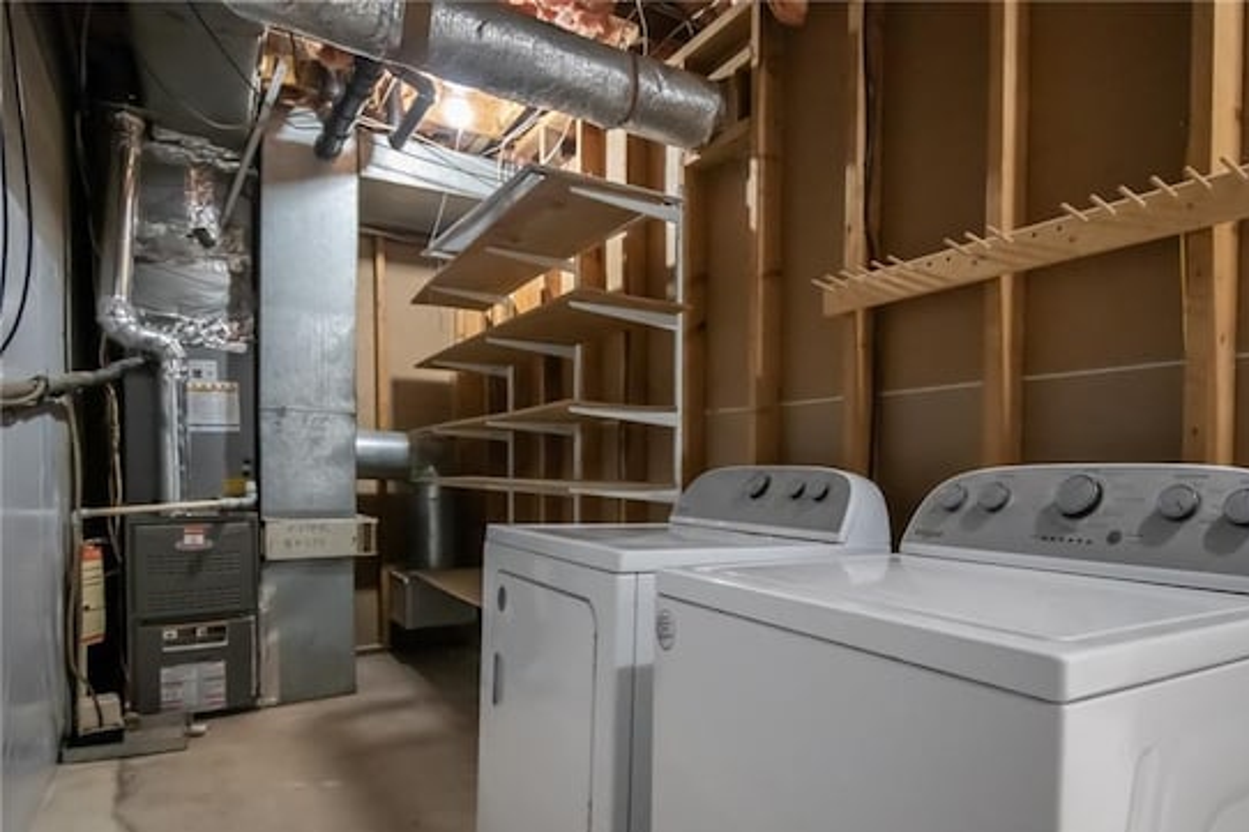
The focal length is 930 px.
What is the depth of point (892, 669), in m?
1.178
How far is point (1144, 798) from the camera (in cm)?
108.5
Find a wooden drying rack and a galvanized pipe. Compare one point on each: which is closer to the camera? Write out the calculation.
Wooden drying rack: at (1137, 215), depth: about 172.1 cm
Galvanized pipe: at (125, 314), depth: about 319.9 cm
Comparison: 172.1 < 319.9
Closer to the camera: wooden drying rack
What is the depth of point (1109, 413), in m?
1.897
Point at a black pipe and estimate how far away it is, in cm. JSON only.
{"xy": [349, 107], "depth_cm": 311.8}
